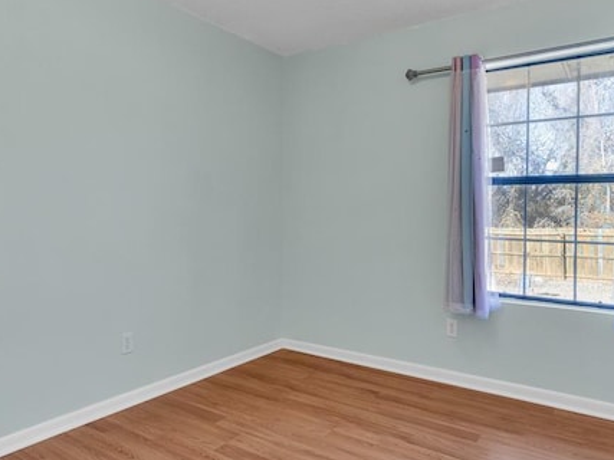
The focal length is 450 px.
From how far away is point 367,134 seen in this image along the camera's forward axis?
138 inches

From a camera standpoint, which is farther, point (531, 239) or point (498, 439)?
point (531, 239)

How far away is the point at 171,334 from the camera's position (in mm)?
3092

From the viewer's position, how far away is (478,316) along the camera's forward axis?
296cm

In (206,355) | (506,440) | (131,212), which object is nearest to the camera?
(506,440)

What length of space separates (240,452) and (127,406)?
0.95 m

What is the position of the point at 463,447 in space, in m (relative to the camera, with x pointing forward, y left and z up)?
(2.26, -0.80, -1.11)

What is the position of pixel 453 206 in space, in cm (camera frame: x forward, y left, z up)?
(294, -98, 16)

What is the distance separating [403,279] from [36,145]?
8.11ft

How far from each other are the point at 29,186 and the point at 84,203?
11.6 inches

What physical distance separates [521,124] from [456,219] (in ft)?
2.48

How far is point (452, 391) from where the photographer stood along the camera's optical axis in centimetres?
297

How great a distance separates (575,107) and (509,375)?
175 cm

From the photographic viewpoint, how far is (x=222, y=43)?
3.38 meters

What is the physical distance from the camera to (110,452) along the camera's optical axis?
2.28 metres

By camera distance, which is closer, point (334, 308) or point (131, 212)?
point (131, 212)

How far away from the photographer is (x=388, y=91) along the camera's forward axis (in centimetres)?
338

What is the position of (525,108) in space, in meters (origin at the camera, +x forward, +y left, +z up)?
(2.87, -1.44, 0.80)

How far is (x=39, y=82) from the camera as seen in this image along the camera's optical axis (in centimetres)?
238

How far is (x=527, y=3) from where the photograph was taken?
2.79m

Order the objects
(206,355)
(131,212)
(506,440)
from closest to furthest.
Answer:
(506,440) < (131,212) < (206,355)

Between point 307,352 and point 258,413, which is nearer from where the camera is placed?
point 258,413

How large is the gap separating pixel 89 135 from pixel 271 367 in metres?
2.07
